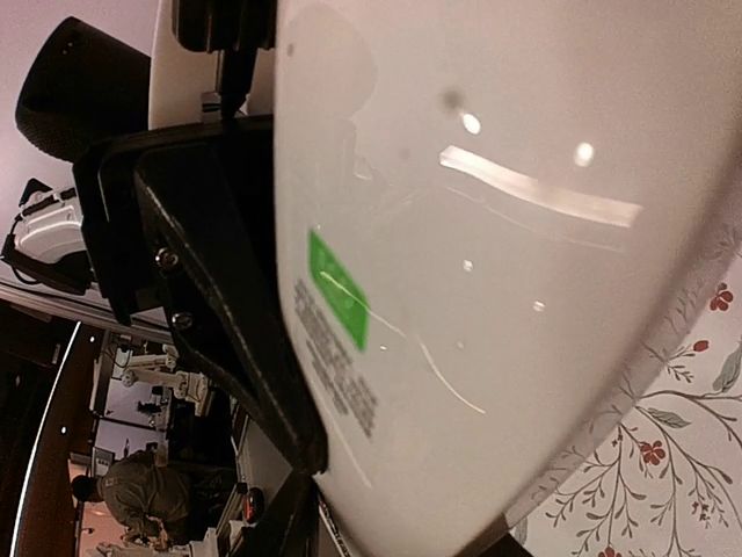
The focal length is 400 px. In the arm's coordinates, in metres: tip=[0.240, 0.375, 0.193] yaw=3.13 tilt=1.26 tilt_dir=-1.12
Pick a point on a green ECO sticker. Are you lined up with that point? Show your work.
Green ECO sticker: at (341, 293)
Where the gripper would land if it went straight down: (630, 462)
Error right in the picture ≈ 0.054 m (measured in the arm's xy plane; from this camera angle, the point appears left of the landing spot)
Error up in the picture ≈ 0.016 m
Picture right, in the arm's axes = (cos(yaw), sin(yaw)) = (cos(3.13), sin(3.13)) = (-1.000, 0.012)
Picture up, in the arm's axes = (-sin(yaw), cos(yaw)) = (-0.012, -1.000)
Move = error right × picture right + error up × picture up = 0.054 × (-1.000, 0.012) + 0.016 × (-0.012, -1.000) = (-0.054, -0.015) m
New position = tip + move = (0.240, 0.375) + (-0.054, -0.015) = (0.186, 0.360) m
Length of the move = √((-0.054)² + (-0.015)²) = 0.056 m
Lined up (within 0.02 m)? 0.056 ≥ 0.02, so no
